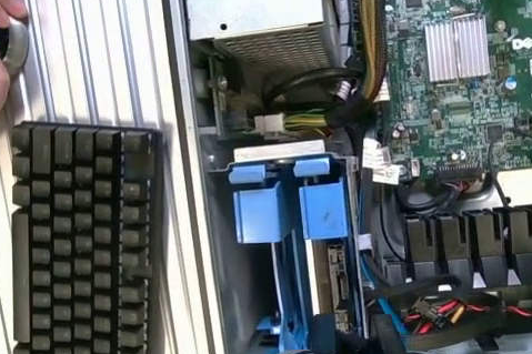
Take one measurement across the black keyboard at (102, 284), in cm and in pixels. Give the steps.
Actual size ≈ 12.1 cm
Edges: (13, 284), (151, 284)
Size in the image = 151 − 13 = 138 px
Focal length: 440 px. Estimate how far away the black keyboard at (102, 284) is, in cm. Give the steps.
Depth = focal length × actual size ÷ size in the image = 440 × 12.1 ÷ 138 = 38.6 cm
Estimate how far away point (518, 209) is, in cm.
27.4
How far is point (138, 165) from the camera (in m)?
0.361
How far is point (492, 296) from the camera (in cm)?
25.6
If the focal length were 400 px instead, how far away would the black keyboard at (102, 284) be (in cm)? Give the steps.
Depth = focal length × actual size ÷ size in the image = 400 × 12.1 ÷ 138 = 35.1 cm
